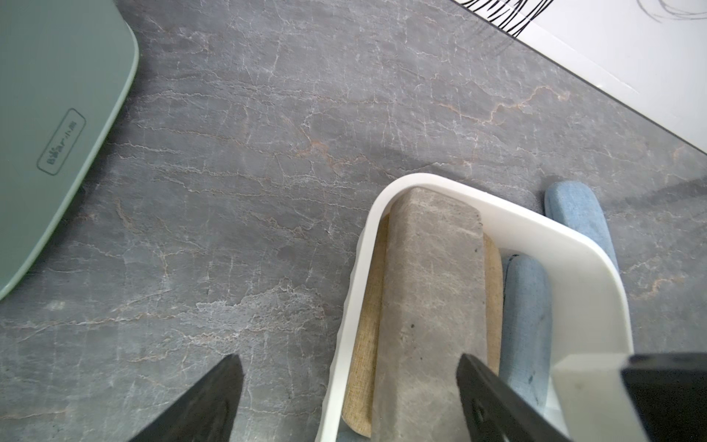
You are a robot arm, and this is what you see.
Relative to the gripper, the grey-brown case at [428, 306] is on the right.
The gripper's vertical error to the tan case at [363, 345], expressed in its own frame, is 65 mm down.
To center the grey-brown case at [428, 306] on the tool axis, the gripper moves 48 mm right and 26 mm down.
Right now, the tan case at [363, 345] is 88 mm from the gripper tips.
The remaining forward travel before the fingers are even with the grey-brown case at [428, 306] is 54 mm.
